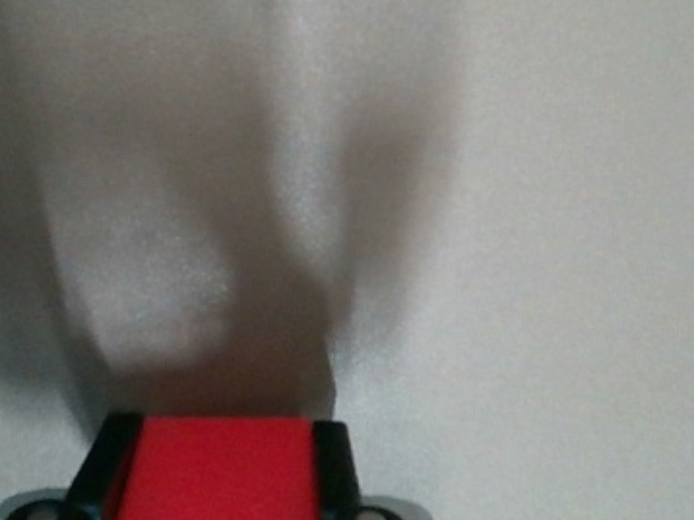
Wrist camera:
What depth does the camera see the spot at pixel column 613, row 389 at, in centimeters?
17.7 cm
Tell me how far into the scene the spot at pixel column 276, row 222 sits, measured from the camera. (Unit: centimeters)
14.1 cm
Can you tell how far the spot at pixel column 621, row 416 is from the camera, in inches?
7.2 in
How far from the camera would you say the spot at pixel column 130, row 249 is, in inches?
5.4 in
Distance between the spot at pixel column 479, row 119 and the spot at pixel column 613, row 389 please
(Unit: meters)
0.076 m
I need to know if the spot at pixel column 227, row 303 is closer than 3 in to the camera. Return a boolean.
false
